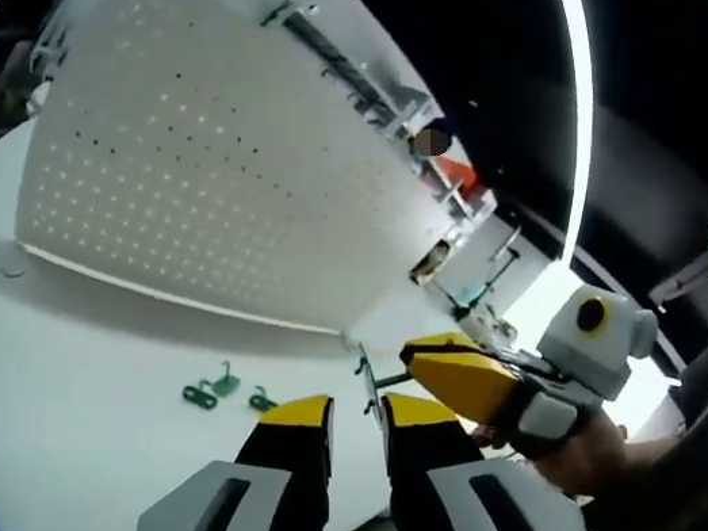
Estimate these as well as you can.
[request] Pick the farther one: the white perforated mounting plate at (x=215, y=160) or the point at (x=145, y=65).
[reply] the white perforated mounting plate at (x=215, y=160)
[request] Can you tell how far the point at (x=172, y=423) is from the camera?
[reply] 23.1 cm
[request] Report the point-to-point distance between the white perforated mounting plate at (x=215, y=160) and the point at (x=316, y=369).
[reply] 39.2 cm
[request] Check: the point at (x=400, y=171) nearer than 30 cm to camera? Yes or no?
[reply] no
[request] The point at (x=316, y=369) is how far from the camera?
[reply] 50.8 cm
